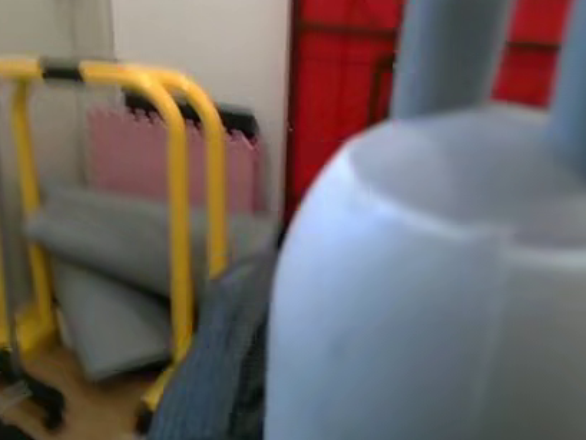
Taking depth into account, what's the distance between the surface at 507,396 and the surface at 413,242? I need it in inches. Around 0.6in, point to point.
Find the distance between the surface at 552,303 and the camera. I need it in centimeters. The surface at 552,303 sits about 4.9cm away.
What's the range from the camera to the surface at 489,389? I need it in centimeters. It's roughly 5.0cm from the lens.
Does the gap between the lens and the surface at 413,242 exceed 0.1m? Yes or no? No
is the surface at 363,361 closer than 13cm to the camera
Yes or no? Yes
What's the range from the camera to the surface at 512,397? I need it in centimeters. Maybe 5.0cm.
